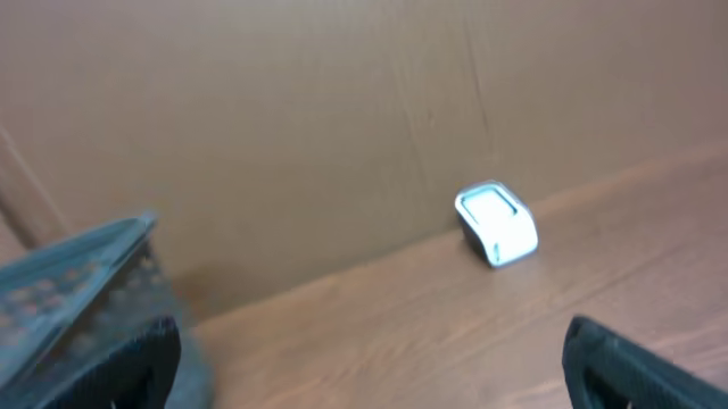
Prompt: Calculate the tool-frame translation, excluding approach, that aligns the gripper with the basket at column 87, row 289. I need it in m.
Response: It's 0.237 m to the left and 0.129 m down in the gripper's frame.

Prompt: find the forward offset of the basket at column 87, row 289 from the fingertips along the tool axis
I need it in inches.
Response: Approximately 7.0 in.

